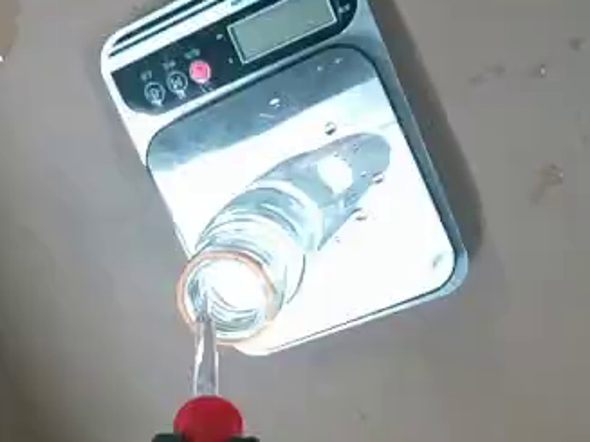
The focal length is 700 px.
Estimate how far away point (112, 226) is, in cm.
43.9
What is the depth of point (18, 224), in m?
0.45
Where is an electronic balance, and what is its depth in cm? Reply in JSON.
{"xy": [291, 24], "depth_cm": 36.5}
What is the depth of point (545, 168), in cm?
37.8
